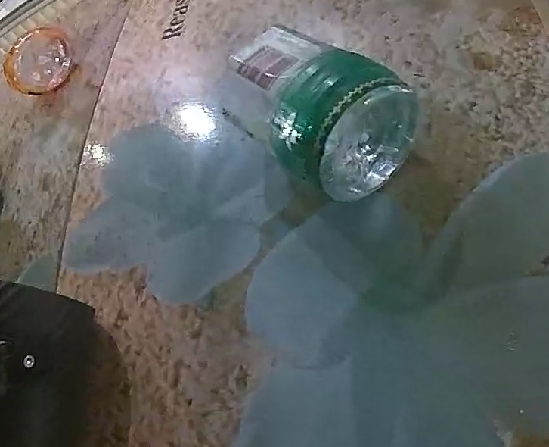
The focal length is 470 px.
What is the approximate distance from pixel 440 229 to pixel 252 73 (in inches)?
4.35

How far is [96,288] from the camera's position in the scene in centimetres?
27.5

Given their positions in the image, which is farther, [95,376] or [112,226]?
[112,226]

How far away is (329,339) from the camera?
0.663 ft

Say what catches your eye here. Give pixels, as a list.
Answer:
- orange glass dish (38,58)
- green-labelled clear plastic jar (348,126)

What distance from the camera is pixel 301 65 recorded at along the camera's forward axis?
0.633 feet

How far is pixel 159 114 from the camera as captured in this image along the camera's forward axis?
31.9 centimetres

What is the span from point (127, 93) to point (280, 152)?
0.205 m

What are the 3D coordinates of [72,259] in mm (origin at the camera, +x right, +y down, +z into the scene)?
(-137, 18, 296)

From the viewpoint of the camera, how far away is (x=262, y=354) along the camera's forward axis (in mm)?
212

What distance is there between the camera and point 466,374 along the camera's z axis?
17.2 centimetres

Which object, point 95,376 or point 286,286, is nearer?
point 286,286

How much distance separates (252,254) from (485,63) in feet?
0.554

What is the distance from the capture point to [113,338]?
25.3 centimetres

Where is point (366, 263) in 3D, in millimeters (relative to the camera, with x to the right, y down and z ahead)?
(42, 18, 211)

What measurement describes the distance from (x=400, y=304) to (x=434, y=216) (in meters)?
0.046

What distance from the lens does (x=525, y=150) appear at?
8.05 inches

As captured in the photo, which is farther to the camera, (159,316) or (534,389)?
(159,316)
